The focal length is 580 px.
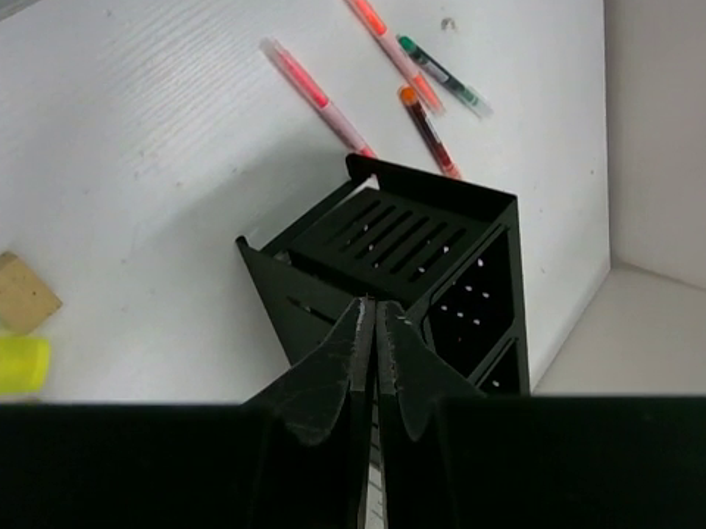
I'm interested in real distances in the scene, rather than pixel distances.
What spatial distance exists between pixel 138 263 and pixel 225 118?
9.1 centimetres

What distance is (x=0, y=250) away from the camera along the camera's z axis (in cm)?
25.5

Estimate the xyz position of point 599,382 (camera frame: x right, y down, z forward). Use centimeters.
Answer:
(33.9, 16.3, 79.3)

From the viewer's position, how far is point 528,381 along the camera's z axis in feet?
1.361

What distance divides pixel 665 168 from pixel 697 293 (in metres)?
0.214

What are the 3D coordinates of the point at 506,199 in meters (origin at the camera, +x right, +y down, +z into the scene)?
(0.085, -0.036, 0.317)

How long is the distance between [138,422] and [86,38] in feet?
0.869

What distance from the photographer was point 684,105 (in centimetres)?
66.0

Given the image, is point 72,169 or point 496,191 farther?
point 496,191

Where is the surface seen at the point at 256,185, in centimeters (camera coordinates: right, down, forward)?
(-5.7, -4.7, 34.7)

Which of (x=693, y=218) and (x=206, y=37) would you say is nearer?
(x=206, y=37)

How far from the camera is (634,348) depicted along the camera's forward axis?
2.646ft

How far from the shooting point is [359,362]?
9.9 cm

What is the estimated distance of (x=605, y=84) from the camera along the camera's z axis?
2.273ft

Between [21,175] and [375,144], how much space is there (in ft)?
0.763

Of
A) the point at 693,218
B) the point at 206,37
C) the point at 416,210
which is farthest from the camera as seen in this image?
the point at 693,218

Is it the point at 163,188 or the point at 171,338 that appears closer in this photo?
the point at 163,188

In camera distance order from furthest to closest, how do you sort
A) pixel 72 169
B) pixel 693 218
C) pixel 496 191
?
1. pixel 693 218
2. pixel 496 191
3. pixel 72 169

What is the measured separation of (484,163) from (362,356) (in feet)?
1.506

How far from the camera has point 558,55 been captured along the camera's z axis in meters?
0.579

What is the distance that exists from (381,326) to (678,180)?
0.757 m

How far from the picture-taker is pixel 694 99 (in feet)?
2.120

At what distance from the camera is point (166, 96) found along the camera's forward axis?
0.288m
